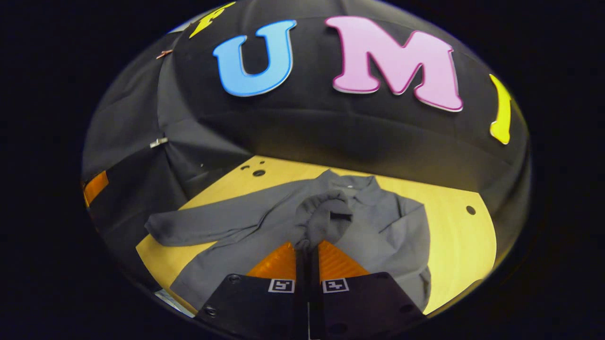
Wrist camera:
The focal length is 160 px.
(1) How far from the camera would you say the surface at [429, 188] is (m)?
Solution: approximately 0.411 m
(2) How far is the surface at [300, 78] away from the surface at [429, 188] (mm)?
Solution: approximately 596 mm
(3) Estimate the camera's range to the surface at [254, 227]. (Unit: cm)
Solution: approximately 35.0 cm
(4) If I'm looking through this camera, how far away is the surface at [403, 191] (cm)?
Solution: approximately 42.1 cm
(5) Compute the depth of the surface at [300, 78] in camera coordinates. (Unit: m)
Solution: approximately 0.339 m
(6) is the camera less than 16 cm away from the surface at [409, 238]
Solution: no
